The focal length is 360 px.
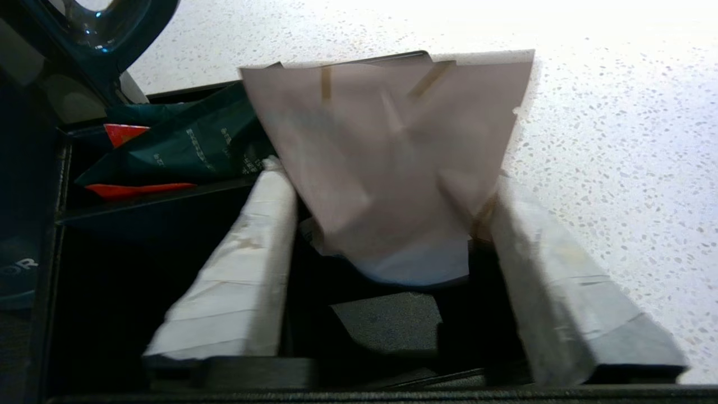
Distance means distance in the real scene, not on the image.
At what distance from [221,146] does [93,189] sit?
5.2cm

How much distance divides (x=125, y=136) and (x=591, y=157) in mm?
240

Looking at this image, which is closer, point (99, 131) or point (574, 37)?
point (99, 131)

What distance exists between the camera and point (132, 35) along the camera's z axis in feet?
0.502

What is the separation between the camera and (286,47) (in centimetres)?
29.5

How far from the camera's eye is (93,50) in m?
0.145

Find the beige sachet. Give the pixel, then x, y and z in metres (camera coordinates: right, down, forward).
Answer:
(387, 157), at (0.007, -0.012, 0.097)

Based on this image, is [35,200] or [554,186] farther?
[554,186]

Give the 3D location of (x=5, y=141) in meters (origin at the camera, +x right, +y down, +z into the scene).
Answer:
(-0.135, -0.024, 0.135)

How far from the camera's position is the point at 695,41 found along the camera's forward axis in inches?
10.68

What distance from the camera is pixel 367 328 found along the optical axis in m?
0.174

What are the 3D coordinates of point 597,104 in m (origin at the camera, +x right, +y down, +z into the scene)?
(0.157, -0.066, 0.238)

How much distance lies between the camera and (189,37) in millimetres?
316

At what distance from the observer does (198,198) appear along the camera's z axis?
132mm

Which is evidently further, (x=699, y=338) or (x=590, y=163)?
(x=590, y=163)

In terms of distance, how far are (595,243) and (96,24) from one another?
0.843 ft

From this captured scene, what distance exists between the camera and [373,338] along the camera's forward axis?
171 mm

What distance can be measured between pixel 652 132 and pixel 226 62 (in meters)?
0.308
